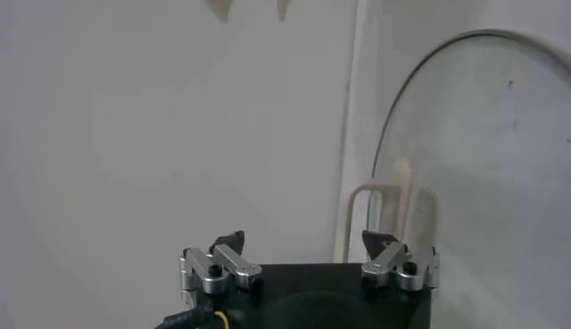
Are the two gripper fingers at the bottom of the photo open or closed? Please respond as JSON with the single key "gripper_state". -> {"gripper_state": "open"}
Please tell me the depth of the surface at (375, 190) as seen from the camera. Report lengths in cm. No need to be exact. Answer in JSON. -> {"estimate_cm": 36}
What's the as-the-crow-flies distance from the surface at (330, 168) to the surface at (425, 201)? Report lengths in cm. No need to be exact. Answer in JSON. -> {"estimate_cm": 36}
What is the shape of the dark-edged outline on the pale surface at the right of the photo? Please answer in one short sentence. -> The outline is rounded, forming part of a circle or an oval.
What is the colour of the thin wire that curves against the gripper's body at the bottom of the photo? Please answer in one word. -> Yellow
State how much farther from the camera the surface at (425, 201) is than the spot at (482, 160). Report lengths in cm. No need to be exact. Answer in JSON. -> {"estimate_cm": 6}
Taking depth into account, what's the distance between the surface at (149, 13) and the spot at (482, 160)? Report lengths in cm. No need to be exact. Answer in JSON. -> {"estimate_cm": 59}
